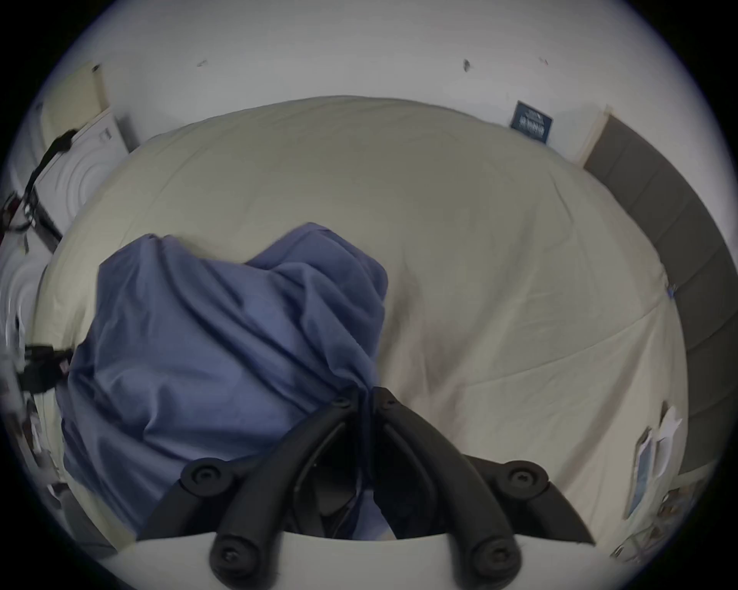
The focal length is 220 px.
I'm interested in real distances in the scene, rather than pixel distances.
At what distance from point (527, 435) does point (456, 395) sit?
7.5cm

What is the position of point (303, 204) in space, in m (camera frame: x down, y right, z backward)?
(-0.086, -0.062, -0.190)

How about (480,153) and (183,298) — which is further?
(480,153)

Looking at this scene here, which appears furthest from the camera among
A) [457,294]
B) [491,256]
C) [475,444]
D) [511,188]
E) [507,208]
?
[511,188]

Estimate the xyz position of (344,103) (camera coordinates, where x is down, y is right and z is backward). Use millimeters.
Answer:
(-468, -59, -396)

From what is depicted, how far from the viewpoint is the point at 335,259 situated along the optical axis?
0.484 ft

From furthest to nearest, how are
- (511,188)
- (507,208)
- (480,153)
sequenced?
1. (480,153)
2. (511,188)
3. (507,208)

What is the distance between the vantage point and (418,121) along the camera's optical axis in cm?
36.2

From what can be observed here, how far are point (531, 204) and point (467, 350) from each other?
0.262 m

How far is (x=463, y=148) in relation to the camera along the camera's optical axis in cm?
30.8

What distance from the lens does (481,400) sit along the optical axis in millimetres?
126

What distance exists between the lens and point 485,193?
0.237m

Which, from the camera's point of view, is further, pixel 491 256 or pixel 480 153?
pixel 480 153

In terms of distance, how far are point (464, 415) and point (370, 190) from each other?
0.215 metres

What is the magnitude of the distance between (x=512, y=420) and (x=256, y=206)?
286 millimetres

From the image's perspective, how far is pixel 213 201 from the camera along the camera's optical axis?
7.39 inches

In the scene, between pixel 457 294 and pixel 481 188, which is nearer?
pixel 457 294

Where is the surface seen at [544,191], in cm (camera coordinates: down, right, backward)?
(-18.7, 31.5, -28.1)

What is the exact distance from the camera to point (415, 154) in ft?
0.869

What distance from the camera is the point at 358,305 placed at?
0.456 feet

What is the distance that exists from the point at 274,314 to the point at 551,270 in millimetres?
272

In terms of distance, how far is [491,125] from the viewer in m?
0.503

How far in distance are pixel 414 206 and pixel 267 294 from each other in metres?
0.159
